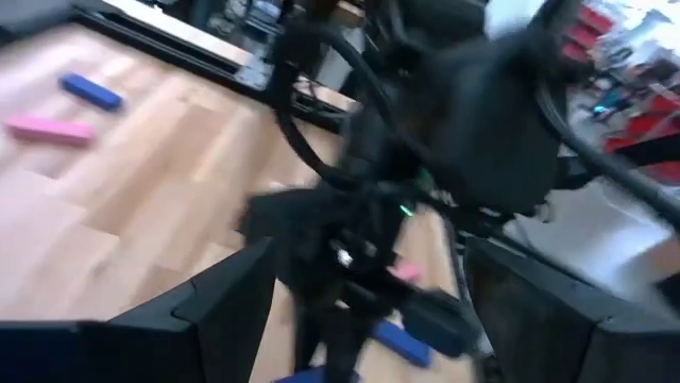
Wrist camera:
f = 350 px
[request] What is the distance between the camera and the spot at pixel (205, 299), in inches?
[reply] 2.5 in.
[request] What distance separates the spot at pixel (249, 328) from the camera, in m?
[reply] 0.082 m.
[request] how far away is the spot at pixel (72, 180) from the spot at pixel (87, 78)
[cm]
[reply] 21.3 cm.
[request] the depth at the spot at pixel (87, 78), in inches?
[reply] 20.0 in.
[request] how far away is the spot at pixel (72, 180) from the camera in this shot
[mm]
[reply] 385 mm.
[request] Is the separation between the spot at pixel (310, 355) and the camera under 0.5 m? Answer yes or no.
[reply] Yes.
